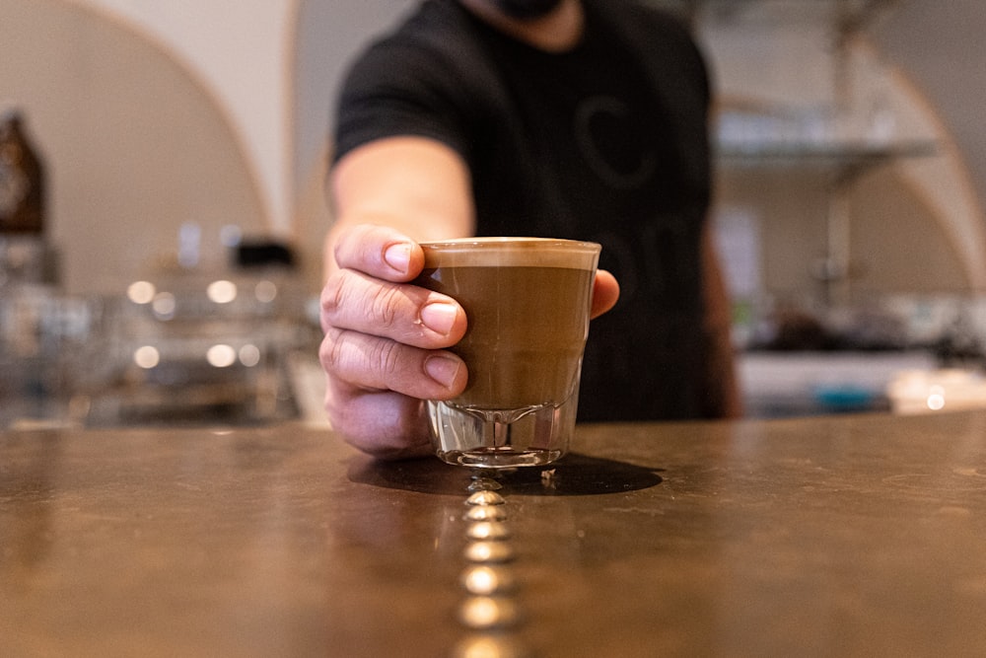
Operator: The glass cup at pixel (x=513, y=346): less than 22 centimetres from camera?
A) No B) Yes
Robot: A
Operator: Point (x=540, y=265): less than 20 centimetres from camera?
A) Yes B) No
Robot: B
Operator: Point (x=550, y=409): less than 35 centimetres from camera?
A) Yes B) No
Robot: B
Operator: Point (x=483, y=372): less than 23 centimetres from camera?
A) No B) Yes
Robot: A
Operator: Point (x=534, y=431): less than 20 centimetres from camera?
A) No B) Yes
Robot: A
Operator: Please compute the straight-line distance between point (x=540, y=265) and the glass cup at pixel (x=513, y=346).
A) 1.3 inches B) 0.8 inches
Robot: A
